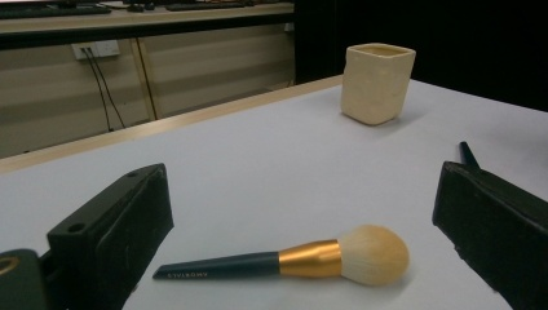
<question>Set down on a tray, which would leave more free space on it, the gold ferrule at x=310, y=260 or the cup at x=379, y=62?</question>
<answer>the gold ferrule</answer>
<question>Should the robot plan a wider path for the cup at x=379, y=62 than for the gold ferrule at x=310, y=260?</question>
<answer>yes</answer>
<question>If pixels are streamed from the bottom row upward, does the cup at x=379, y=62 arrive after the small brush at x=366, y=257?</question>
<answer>yes</answer>
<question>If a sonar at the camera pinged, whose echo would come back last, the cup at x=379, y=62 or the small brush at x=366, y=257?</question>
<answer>the cup</answer>
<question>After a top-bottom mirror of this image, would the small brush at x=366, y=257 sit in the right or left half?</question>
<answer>right</answer>
